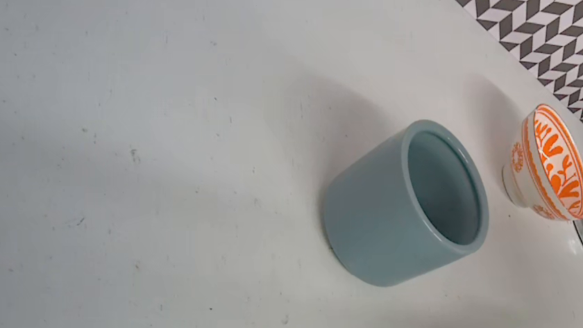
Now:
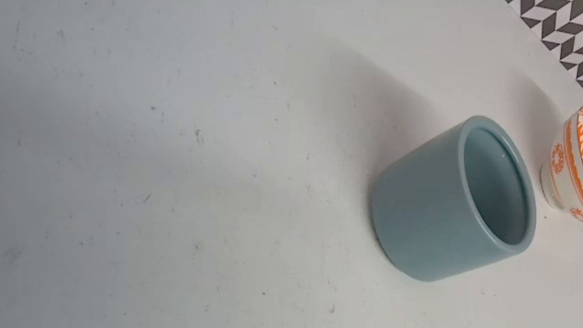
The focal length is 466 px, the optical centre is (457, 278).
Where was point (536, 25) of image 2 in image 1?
[493, 26]
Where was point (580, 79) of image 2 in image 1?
[541, 77]
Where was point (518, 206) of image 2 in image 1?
[471, 207]
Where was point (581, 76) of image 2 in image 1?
[542, 75]
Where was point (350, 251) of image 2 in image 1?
[303, 261]
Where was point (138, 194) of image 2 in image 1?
[71, 218]
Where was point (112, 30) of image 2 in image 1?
[38, 54]
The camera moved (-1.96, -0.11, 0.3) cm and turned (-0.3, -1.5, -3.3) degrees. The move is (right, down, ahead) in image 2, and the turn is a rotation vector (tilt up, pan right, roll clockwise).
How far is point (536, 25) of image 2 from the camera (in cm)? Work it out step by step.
Match in image 1: (493, 26)
Lens distortion: small, but non-square pixels can throw off triangulation
Estimated depth ~ 57.7 cm
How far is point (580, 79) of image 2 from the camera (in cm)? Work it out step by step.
Match in image 1: (541, 77)
Lens distortion: small, but non-square pixels can throw off triangulation
Estimated depth ~ 68.0 cm
